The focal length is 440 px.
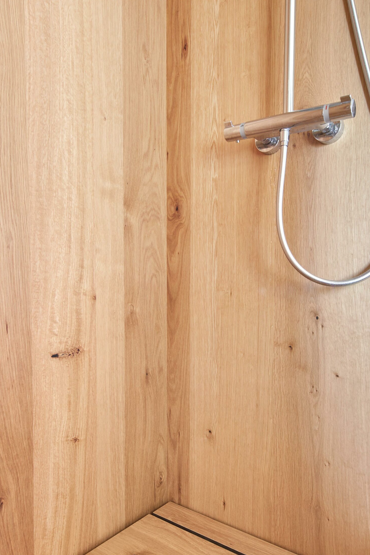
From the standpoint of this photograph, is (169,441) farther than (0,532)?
Yes

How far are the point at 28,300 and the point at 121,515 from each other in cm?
59

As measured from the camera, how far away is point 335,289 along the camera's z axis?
88cm

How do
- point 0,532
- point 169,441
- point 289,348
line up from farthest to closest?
1. point 169,441
2. point 289,348
3. point 0,532

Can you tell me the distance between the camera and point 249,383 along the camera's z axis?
102cm

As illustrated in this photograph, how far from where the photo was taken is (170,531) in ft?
3.41

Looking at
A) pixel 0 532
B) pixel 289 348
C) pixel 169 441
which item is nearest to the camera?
pixel 0 532

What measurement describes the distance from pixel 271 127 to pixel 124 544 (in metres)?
0.96

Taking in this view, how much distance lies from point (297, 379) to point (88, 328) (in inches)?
18.4

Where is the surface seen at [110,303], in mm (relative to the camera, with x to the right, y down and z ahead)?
(-171, 61, 1009)

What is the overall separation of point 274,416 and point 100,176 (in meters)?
0.66

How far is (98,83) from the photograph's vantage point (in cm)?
96

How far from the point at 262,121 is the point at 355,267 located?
34 centimetres

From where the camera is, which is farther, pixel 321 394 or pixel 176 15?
pixel 176 15

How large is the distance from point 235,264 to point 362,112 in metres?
0.41

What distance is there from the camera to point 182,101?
1.12 metres

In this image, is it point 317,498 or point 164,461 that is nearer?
point 317,498

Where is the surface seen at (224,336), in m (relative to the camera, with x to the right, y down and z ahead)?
(0.10, 0.14, 1.07)

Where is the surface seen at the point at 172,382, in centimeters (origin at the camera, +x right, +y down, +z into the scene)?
(-3, 28, 117)

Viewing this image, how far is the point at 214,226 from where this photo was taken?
107cm

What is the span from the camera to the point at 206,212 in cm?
108

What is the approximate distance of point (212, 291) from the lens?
108 cm

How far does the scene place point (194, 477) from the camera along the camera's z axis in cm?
113
